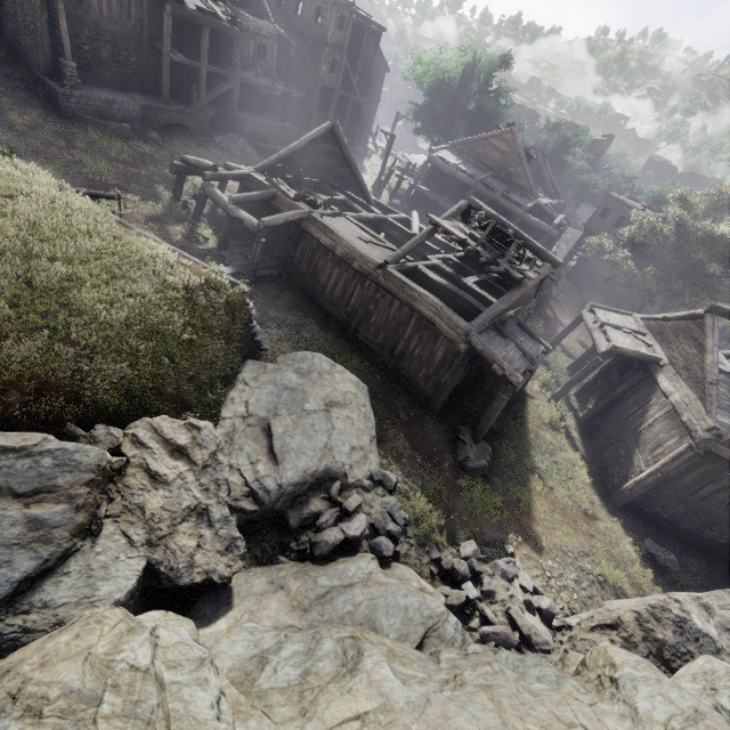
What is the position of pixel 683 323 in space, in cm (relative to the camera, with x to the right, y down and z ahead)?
(1418, -185, 1623)

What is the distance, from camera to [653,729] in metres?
5.84

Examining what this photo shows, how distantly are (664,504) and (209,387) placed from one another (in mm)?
17978

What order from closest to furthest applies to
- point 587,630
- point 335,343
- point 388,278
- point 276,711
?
point 276,711
point 587,630
point 388,278
point 335,343

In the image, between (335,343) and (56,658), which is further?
(335,343)

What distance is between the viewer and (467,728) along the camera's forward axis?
16.3 feet

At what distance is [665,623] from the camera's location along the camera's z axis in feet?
29.4

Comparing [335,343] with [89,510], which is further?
[335,343]

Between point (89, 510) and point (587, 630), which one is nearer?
point (89, 510)

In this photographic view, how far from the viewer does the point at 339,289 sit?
16.4 metres

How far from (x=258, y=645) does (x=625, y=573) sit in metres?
12.5

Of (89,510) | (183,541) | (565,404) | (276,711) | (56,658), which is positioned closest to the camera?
(56,658)

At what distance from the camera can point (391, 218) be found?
71.8ft

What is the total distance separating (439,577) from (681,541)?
12500 millimetres

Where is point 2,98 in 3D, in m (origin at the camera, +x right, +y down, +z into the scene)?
(-17.63, -12.96, 17.77)

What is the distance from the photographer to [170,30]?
20516mm

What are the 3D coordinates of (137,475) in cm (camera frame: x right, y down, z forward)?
(-446, 216, 715)

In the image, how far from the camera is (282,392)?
37.0ft

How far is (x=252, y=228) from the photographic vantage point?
15.5 m

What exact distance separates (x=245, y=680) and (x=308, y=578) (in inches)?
96.5

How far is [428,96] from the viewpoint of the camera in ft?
121

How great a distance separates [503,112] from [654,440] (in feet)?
124

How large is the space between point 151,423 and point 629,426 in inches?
732
